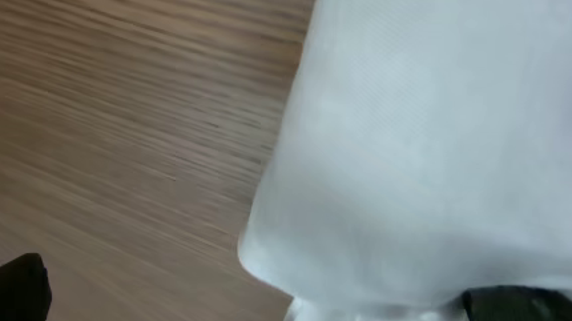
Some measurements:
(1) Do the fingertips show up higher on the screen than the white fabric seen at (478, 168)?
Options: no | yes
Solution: no
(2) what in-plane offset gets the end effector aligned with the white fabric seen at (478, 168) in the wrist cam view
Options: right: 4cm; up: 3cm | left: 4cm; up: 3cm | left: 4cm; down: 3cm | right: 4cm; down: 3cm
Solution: right: 4cm; up: 3cm
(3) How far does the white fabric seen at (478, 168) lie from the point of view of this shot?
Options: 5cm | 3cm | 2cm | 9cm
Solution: 9cm
